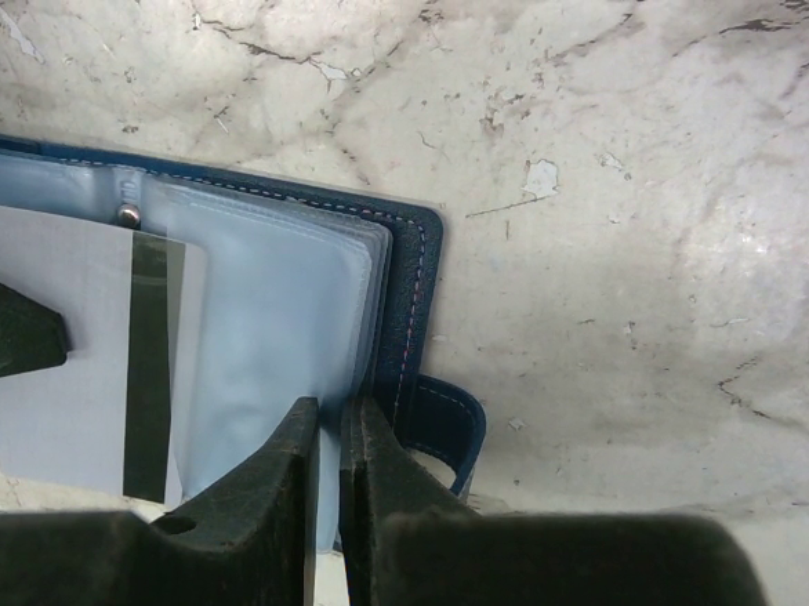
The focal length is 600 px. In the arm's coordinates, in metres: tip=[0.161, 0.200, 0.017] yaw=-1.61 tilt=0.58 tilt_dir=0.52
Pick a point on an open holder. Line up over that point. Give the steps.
Open holder: at (412, 305)
Going straight down, the gripper lands at: (347, 393)
Error right in the image ≈ 0.017 m
Error up in the image ≈ 0.028 m
Image right, in the arm's axes = (cos(yaw), sin(yaw)) = (cos(-1.61), sin(-1.61)) = (-0.039, -0.999)
Image up, in the arm's axes = (-sin(yaw), cos(yaw)) = (0.999, -0.039)
Move = error right * image right + error up * image up = 0.017 * (-0.039, -0.999) + 0.028 * (0.999, -0.039) = (0.027, -0.018) m
New position = tip + move = (0.161, 0.200) + (0.027, -0.018) = (0.188, 0.182) m
Length of the move = sqrt(0.027^2 + (-0.018)^2) = 0.032 m
Lined up before the move (within 0.02 m)? 0.032 >= 0.02, so no
